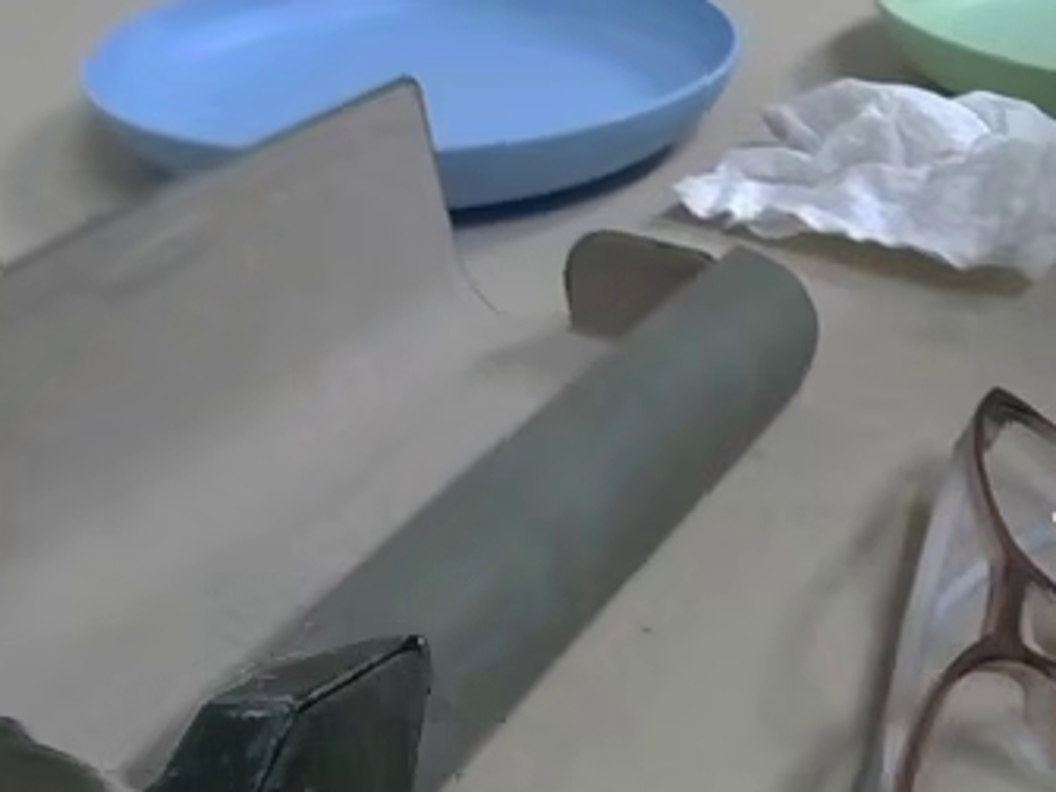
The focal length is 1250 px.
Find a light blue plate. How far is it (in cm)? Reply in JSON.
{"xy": [564, 73], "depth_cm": 38.5}
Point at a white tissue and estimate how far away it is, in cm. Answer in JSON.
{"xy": [969, 183], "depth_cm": 29.0}
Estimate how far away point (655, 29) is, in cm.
39.4
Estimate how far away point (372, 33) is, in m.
0.405
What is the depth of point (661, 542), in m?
0.209
